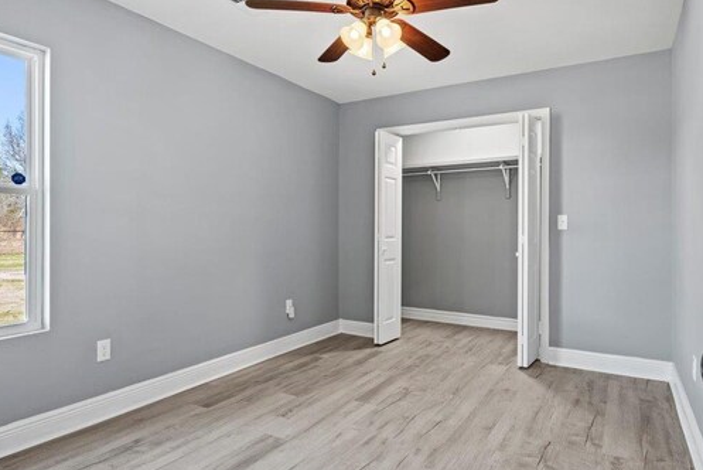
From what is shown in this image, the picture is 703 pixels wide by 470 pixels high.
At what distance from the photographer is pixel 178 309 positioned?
129 inches

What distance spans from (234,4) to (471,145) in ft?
9.92

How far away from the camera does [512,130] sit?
15.5ft

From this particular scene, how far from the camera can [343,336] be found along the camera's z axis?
478 cm

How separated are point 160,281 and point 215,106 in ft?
4.64

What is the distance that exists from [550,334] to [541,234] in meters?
0.88

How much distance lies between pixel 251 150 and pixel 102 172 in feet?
4.27

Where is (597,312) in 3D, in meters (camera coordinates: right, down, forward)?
(2.05, 0.64, 3.56)

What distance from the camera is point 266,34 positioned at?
332 centimetres

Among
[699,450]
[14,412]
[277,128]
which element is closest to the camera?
[699,450]

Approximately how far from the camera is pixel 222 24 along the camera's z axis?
10.4 ft

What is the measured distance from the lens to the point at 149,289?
3.08 metres

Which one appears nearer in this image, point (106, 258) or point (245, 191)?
point (106, 258)

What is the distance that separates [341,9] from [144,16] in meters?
1.56

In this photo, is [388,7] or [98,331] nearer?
[388,7]

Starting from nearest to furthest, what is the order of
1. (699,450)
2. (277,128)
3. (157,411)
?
(699,450) < (157,411) < (277,128)

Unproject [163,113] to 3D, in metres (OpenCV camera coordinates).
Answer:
(-1.30, -0.84, 3.17)

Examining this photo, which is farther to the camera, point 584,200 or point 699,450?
point 584,200

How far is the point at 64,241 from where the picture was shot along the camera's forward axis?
2.63 metres

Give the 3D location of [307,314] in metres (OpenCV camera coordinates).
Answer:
(-0.44, 0.81, 4.51)

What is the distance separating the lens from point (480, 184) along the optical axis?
17.2 ft

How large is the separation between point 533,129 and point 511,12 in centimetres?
112

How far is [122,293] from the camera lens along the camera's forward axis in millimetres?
2919
